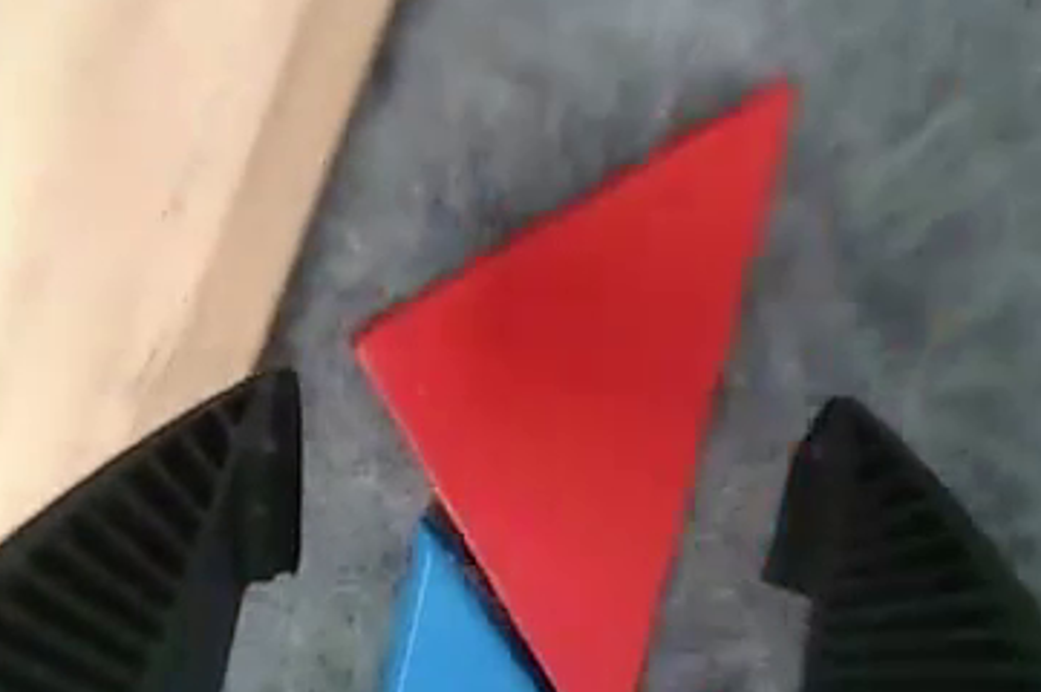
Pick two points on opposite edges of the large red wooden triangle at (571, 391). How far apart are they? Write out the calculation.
Physical size ≈ 4.7 cm
Edge pixels: (362, 335), (702, 427)
Size in pixels = √((702 − 362)² + (427 − 335)²) = 352 px
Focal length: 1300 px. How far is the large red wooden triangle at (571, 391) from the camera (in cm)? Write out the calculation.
Distance = focal length × physical size / size in pixels = 1300 × 4.7 / 352 = 17.4 cm
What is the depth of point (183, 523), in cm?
10.6
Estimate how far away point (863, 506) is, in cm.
10.8
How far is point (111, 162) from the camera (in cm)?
17.1
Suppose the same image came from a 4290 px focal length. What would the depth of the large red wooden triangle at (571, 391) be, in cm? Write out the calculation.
Distance = focal length × physical size / size in pixels = 4290 × 4.7 / 352 = 57.3 cm
